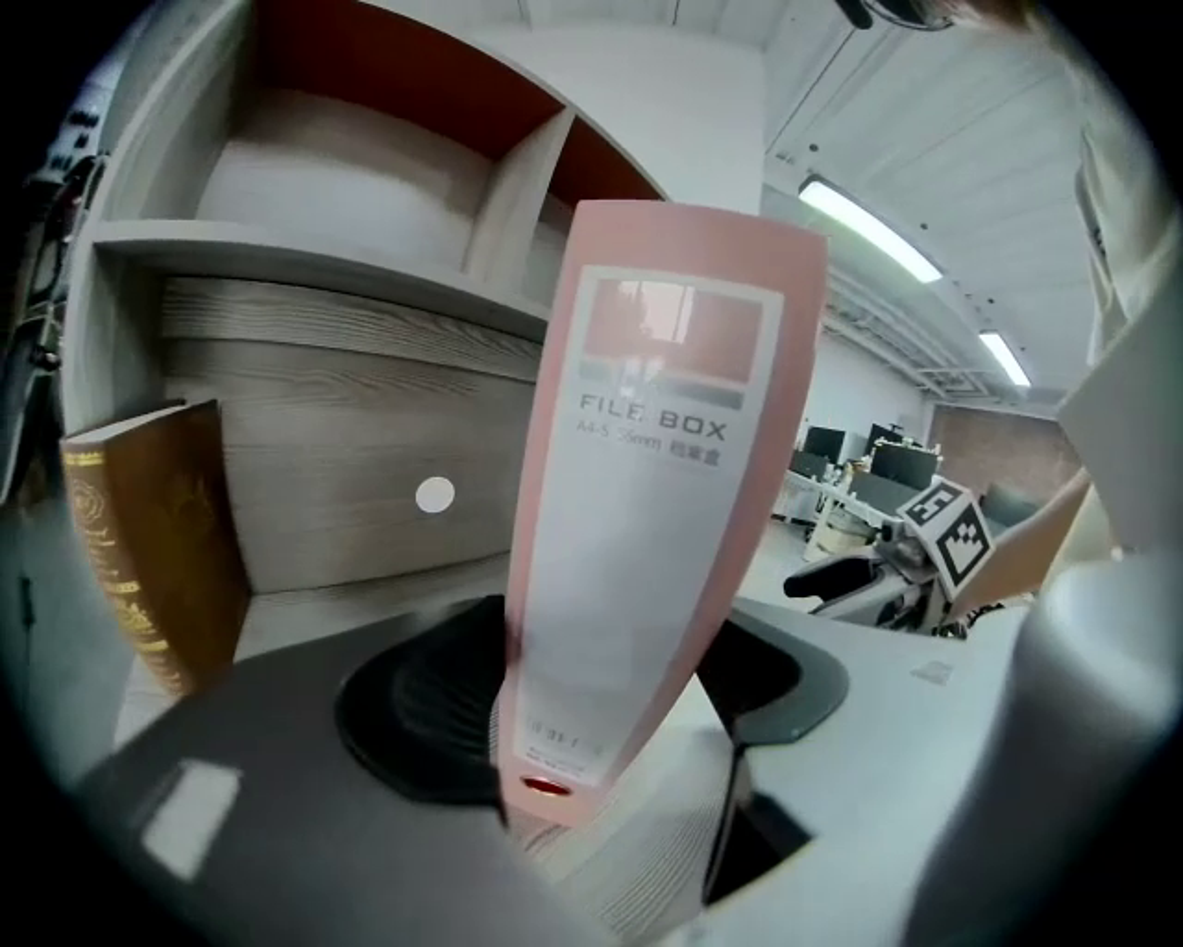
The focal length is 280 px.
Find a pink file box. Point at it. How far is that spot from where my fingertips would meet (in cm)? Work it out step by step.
Where the fingertips would meet: at (613, 596), depth ≈ 11.0 cm
Pink file box: at (647, 428), depth ≈ 6.8 cm
Forward = object depth - fingertip depth = 6.8 - 11.0 = -4.2 cm
Right of the fingertips ≈ 0.5 cm
Down from the fingertips ≈ -6.3 cm
Total distance = √(forward² + right² + down²) = √((-4.2)² + 0.5² + (-6.3)²) = 7.6 cm
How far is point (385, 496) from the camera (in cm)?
28.1
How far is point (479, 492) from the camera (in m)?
0.37
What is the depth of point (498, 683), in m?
0.09
